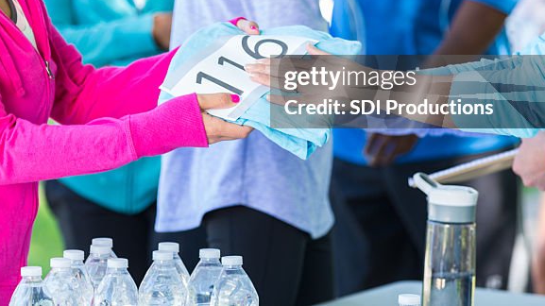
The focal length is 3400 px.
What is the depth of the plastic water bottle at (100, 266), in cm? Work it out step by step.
Opposite edges: (109, 239), (94, 287)
Actual span ≈ 6.6 cm
Span in pixels = √((109 - 94)² + (287 - 239)²) = 50 px
Depth = focal length × actual span / span in pixels = 3400 × 6.6 / 50 = 448.8 cm
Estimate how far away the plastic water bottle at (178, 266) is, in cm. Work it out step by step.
Opposite edges: (158, 243), (188, 284)
Actual span ≈ 6.5 cm
Span in pixels = √((188 - 158)² + (284 - 243)²) = 51 px
Depth = focal length × actual span / span in pixels = 3400 × 6.5 / 51 = 433.3 cm
